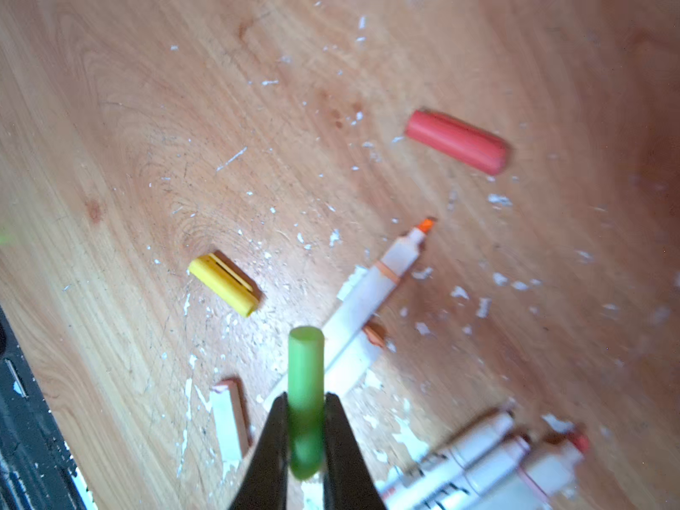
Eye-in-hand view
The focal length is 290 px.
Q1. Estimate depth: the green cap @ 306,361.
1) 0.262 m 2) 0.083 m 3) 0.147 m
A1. 2)

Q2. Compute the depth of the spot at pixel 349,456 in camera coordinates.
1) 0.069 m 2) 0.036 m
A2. 1)

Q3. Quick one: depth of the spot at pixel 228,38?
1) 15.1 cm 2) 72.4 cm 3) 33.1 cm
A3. 1)

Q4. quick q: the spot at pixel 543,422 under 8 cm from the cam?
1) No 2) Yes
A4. 1)

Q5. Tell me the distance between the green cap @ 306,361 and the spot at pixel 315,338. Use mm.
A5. 7 mm

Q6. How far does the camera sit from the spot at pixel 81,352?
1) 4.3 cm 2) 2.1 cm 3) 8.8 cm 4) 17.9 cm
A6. 4)

